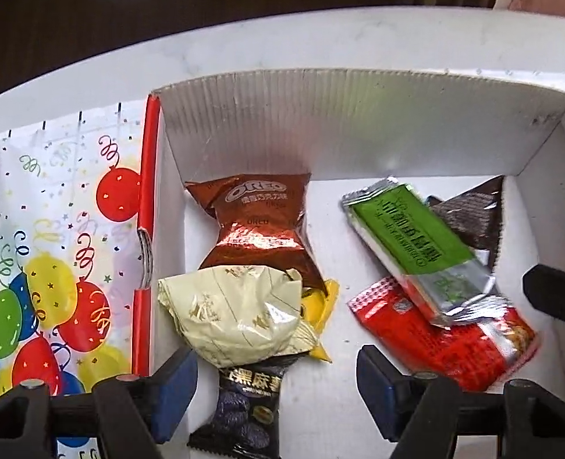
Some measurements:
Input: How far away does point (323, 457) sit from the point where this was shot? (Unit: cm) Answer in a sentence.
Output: Point (323, 457) has a depth from the camera of 24.5 centimeters.
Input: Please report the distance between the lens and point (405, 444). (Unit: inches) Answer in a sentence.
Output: The estimated depth of point (405, 444) from the camera is 2.8 inches.
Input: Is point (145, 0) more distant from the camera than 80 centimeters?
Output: yes
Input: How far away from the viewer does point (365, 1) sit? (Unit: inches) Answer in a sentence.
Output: From the lens, point (365, 1) is about 60.4 inches away.
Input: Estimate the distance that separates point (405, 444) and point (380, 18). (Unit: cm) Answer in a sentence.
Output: distance from point (405, 444) to point (380, 18) is roughly 44.6 centimeters
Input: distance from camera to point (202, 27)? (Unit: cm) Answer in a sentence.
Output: Measured from the camera, point (202, 27) is 147.0 centimeters away.
